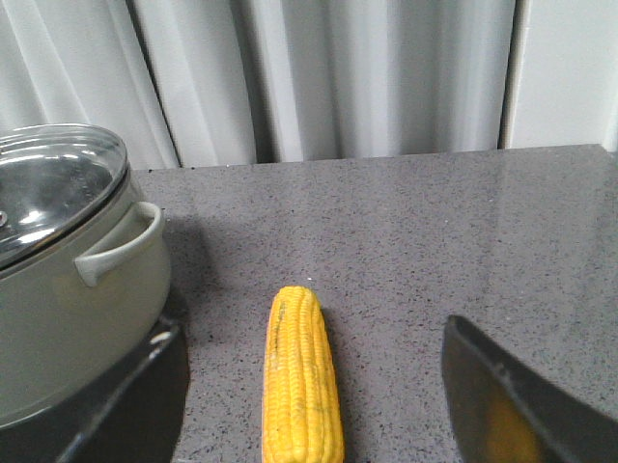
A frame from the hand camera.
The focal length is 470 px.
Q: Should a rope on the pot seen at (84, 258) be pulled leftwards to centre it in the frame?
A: No.
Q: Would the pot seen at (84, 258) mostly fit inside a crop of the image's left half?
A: Yes.
